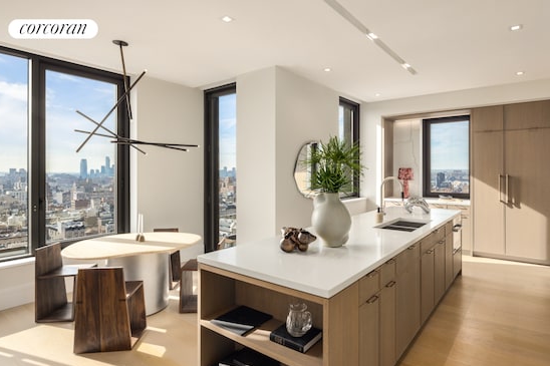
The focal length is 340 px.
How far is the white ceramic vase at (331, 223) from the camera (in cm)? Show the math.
Edge pixels: (331, 192), (331, 247)
Actual span ~ 33.8 cm
Span in the image = 247 - 192 = 55 px
Depth = focal length * actual span / span in the image = 340 * 33.8 / 55 = 208.9 cm
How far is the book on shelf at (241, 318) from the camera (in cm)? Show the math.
Edge pixels: (210, 321), (272, 316)
Actual span ~ 35.0 cm
Span in the image = sqrt((272 - 210)**2 + (321 - 316)**2) = 62 px
Depth = focal length * actual span / span in the image = 340 * 35.0 / 62 = 191.9 cm
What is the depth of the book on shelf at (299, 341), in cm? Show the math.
Edge pixels: (268, 337), (321, 339)
Actual span ~ 26.2 cm
Span in the image = sqrt((321 - 268)**2 + (339 - 337)**2) = 53 px
Depth = focal length * actual span / span in the image = 340 * 26.2 / 53 = 168.1 cm
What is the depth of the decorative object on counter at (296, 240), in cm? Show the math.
Edge pixels: (281, 240), (316, 240)
Actual span ~ 20.9 cm
Span in the image = 316 - 281 = 35 px
Depth = focal length * actual span / span in the image = 340 * 20.9 / 35 = 203.0 cm
